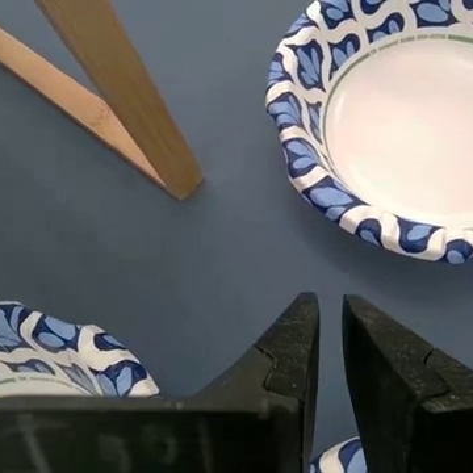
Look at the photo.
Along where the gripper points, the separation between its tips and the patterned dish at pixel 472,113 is 6.2 in.
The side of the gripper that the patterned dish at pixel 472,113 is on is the right.
